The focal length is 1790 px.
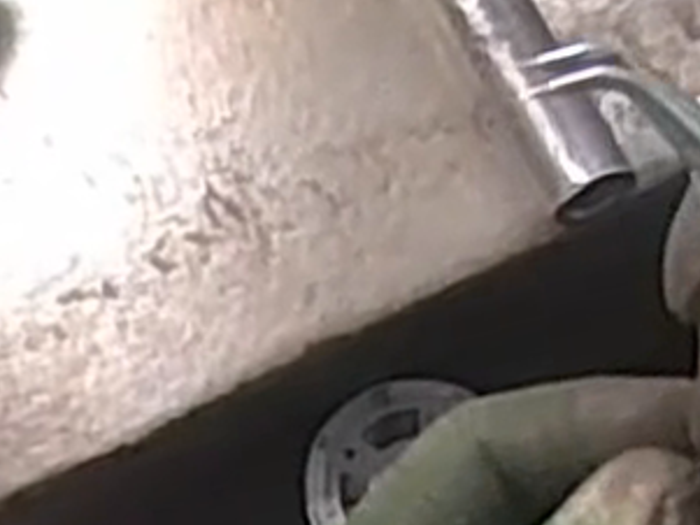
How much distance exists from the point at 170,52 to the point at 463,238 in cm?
8.7

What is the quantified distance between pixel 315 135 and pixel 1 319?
0.083m

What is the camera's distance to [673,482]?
304 mm

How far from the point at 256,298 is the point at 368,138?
0.047 m

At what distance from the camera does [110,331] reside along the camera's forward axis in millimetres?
403

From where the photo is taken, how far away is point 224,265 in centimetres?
40.7

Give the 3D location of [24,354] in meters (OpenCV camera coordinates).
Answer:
(-0.072, 0.020, 0.402)

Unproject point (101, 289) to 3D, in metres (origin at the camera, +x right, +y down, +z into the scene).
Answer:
(-0.056, 0.006, 0.407)

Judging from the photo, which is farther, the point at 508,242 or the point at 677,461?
the point at 508,242

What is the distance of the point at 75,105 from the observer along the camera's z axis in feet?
1.402

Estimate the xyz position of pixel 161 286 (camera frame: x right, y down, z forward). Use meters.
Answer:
(-0.042, 0.005, 0.406)

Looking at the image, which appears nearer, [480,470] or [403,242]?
[480,470]

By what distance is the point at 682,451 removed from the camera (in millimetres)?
309

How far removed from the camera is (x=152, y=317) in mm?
403

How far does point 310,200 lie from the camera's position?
1.351 ft

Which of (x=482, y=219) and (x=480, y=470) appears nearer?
(x=480, y=470)

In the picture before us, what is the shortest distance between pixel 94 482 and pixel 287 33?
13.1cm

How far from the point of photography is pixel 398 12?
429 millimetres

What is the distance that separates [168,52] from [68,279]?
62 millimetres

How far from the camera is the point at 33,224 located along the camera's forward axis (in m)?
0.415
